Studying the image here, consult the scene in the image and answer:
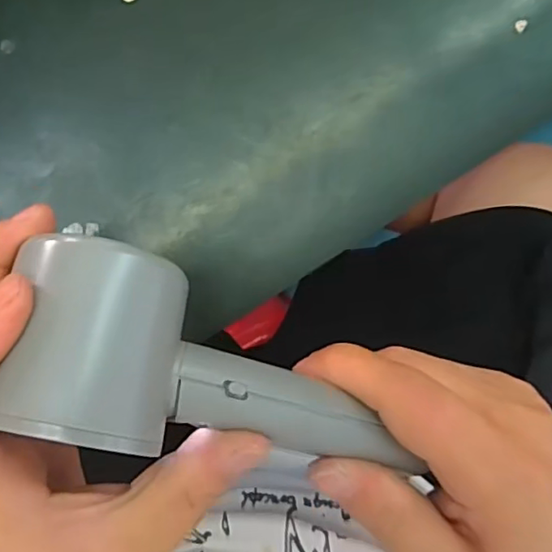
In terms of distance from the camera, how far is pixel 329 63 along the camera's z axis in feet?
0.952

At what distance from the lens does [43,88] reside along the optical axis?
10.60 inches

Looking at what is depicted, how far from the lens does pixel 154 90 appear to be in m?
0.278

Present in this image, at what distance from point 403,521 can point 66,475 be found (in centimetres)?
13.3

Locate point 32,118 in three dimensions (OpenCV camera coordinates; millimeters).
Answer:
(-122, -78, 268)

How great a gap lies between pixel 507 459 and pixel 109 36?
24.7 cm

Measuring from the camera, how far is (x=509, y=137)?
317 millimetres

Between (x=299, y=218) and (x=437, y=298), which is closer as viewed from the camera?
(x=299, y=218)

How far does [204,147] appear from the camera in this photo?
0.282m

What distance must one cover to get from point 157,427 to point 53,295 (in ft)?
0.162

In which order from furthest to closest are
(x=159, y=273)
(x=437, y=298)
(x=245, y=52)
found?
(x=437, y=298) → (x=245, y=52) → (x=159, y=273)

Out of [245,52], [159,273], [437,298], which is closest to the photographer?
[159,273]

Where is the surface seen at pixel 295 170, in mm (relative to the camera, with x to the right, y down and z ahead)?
(8, -54, 291)

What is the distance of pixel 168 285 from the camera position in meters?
0.174

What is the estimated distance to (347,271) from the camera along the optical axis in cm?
65.9

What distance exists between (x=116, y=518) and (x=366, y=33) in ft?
0.813

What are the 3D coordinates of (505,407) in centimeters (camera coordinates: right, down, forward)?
(7.5, 4.3, 21.3)

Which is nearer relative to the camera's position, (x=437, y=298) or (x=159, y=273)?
(x=159, y=273)

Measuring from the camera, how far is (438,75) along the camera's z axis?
0.983 feet

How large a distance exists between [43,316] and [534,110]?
10.73 inches

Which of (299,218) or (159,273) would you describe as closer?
(159,273)

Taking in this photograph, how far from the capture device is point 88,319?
0.519 feet

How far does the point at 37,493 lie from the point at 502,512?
139 millimetres
